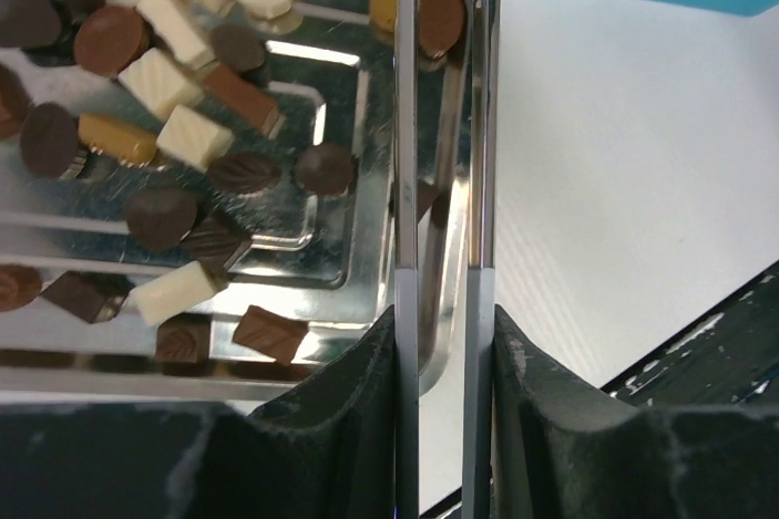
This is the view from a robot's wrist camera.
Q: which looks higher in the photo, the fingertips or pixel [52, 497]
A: The fingertips
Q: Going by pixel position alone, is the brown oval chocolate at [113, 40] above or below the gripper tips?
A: Above
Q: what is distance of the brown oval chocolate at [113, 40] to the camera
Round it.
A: 9 inches
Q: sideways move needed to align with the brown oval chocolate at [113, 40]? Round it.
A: Left: 6 inches
